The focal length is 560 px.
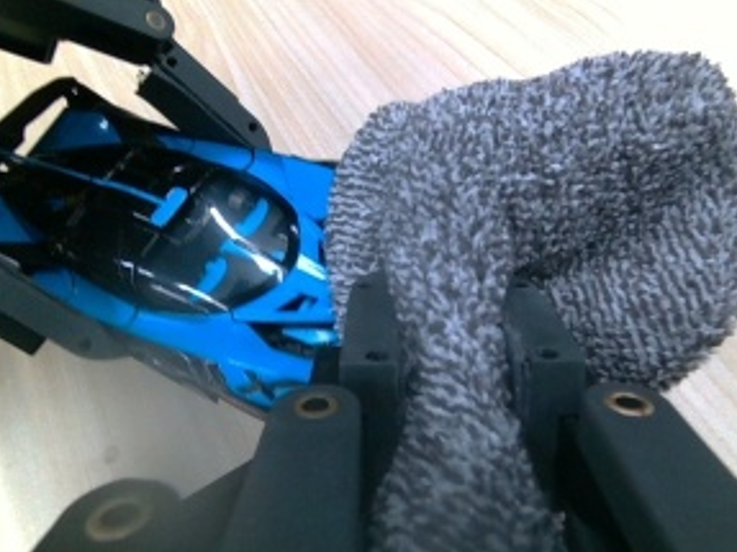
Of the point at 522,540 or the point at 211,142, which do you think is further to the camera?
the point at 211,142

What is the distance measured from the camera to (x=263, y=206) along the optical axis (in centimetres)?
14.5

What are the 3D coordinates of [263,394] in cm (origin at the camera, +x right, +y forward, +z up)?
(-2.2, 11.7, -2.5)

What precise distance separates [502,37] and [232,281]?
0.194m

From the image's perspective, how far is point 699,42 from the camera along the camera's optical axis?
23.6cm

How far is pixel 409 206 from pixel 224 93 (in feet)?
0.296

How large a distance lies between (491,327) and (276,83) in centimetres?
22.6

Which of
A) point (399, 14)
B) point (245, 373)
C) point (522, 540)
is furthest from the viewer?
point (399, 14)

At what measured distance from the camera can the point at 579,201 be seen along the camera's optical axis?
9.5 cm

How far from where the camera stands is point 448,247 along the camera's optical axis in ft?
0.303

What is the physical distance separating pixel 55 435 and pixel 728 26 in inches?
12.62

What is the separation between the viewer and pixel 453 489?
0.069 metres

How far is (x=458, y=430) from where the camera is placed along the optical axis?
0.075 meters

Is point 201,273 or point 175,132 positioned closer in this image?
point 201,273

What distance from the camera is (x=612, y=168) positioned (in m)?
0.093

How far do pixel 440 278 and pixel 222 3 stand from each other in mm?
289

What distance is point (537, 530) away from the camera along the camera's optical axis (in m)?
0.067

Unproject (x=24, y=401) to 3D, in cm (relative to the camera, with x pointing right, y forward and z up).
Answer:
(-13.2, 21.8, -4.9)

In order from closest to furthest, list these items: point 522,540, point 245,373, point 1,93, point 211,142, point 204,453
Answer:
point 522,540
point 245,373
point 211,142
point 204,453
point 1,93

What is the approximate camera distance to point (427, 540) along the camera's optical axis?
0.065m

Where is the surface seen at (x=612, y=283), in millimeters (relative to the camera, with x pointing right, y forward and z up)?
(45, 101, -1)

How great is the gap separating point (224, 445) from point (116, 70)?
0.725 feet
